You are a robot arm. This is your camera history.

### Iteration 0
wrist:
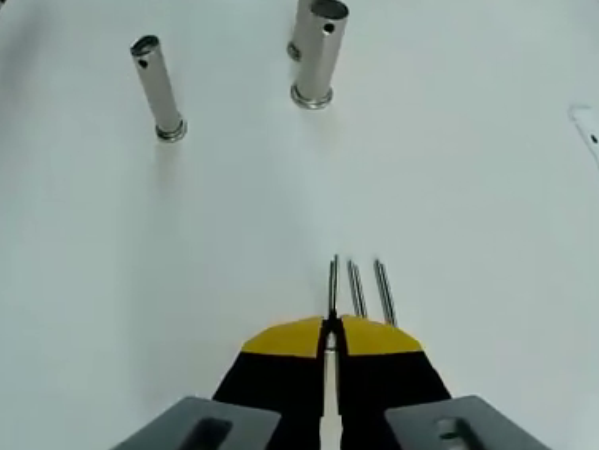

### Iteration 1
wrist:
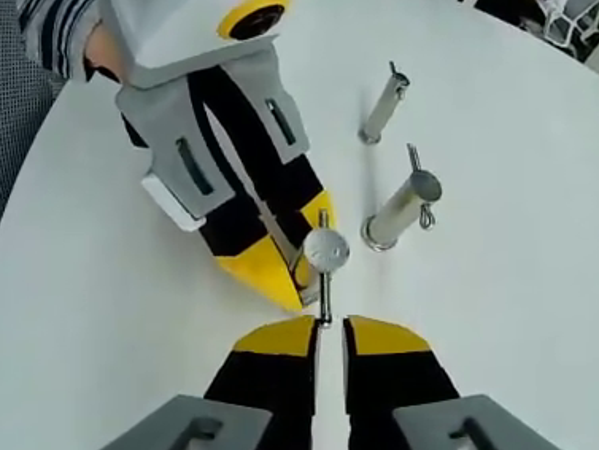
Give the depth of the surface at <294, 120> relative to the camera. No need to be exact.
168 millimetres
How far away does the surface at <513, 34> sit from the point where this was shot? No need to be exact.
457 millimetres
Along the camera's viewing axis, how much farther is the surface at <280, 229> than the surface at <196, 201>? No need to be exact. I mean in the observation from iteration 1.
70 millimetres
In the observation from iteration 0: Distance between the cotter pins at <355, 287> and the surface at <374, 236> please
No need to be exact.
29 millimetres
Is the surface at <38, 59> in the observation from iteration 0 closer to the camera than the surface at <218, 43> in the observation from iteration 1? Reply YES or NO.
NO
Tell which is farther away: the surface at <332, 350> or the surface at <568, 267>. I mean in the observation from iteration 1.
the surface at <568, 267>
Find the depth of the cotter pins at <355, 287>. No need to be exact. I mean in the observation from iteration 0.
161 millimetres
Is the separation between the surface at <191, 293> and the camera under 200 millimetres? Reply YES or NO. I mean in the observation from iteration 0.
YES
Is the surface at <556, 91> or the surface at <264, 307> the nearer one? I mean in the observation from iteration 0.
the surface at <264, 307>
